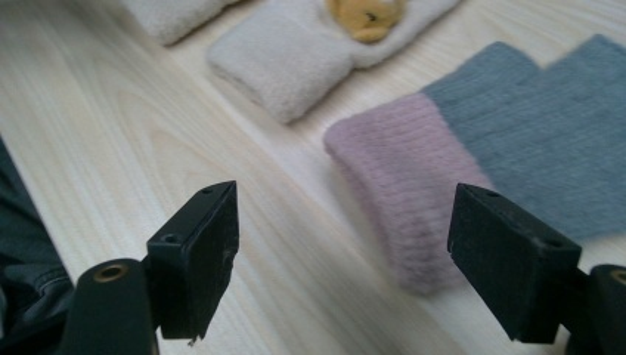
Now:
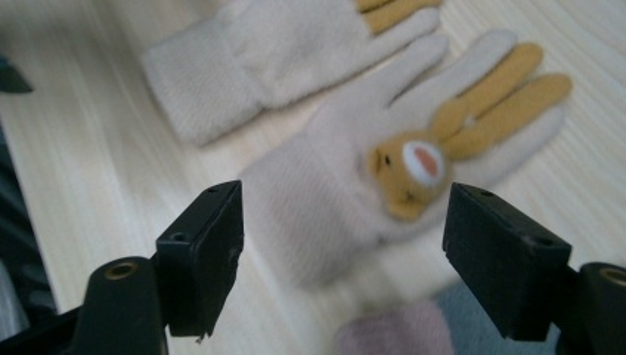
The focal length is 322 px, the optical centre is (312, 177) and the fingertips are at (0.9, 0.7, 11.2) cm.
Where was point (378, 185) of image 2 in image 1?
[340, 24]
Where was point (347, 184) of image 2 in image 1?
[312, 29]
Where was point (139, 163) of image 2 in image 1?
[112, 72]
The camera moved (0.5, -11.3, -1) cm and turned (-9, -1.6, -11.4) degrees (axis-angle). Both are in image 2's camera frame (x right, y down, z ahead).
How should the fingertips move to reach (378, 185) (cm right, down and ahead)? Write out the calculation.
Match in image 1: (340, 24)
Lens distortion: small
Corrected for the turn = (340, 24) rotated by (9, 1.6, 11.4) degrees = (390, -33)
Parallax in y = -33 − 185 = -218 px
Pixels from centre = -33 − 177 = -210 px
Depth = (focal length × move down − pixels from centre × move ahead) ÷ parallax = (322 × (-11.3) − (-210) × (-1)) ÷ (-218) = (-3638.6 − 210) ÷ (-218) = -3848.6 ÷ (-218) = 17.7 cm
Right of the camera = (x − centre x) × depth ÷ focal length = (378 − 312) × 17.7 ÷ 322 = 3.6 cm
Down from the camera = (y − centre y) × depth ÷ focal length = (185 − 177) × 17.7 ÷ 322 = 0.4 cm
From the fingertips = (right, down, depth) − fingertips = (3.6, 0.4, 17.7) − (0.9, 0.7, 11.2) = (2.7, -0.3, 6.5) cm
Between the fingers? no
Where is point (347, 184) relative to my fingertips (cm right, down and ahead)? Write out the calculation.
Match in image 1: (312, 29)
Lens distortion: small
Corrected for the turn = (312, 29) rotated by (9, 1.6, 11.4) degrees = (359, -33)
Parallax in y = -33 − 184 = -217 px
Pixels from centre = -33 − 177 = -210 px
Depth = (focal length × move down − pixels from centre × move ahead) ÷ parallax = (322 × (-11.3) − (-210) × (-1)) ÷ (-217) = (-3638.6 − 210) ÷ (-217) = -3848.6 ÷ (-217) = 17.7 cm
Right of the camera = (x − centre x) × depth ÷ focal length = (347 − 312) × 17.7 ÷ 322 = 1.9 cm
Down from the camera = (y − centre y) × depth ÷ focal length = (184 − 177) × 17.7 ÷ 322 = 0.4 cm
From the fingertips = (right, down, depth) − fingertips = (1.9, 0.4, 17.7) − (0.9, 0.7, 11.2) = (1.0, -0.3, 6.5) cm
Between the fingers? no
